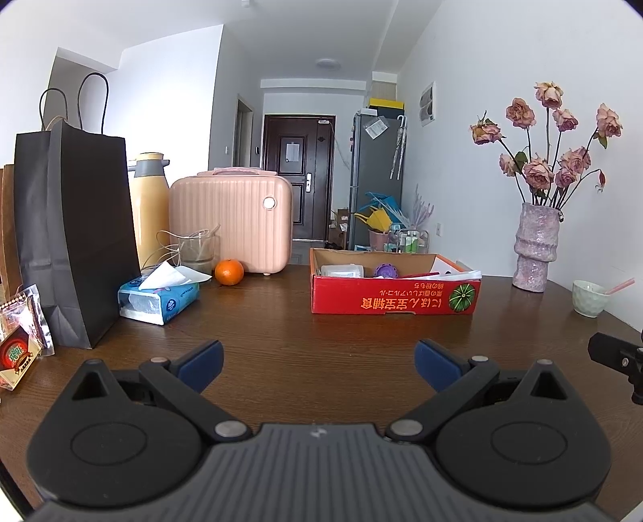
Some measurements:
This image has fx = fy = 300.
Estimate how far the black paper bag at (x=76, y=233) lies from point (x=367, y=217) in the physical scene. About 2820 mm.
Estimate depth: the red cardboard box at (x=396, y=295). Estimated at 516 mm.
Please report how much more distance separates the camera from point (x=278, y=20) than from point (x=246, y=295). It's 1645 mm farther away.
